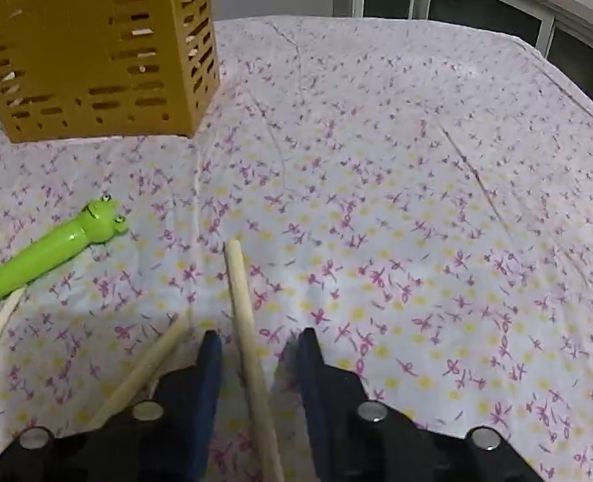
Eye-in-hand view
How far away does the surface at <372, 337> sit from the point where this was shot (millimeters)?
roughly 130mm
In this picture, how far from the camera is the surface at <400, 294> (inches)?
roughly 5.6in
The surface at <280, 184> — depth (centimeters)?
roughly 17.9cm
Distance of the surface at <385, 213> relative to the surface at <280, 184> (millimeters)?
roughly 51mm
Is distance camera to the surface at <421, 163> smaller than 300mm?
yes
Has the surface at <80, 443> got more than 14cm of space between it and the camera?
no
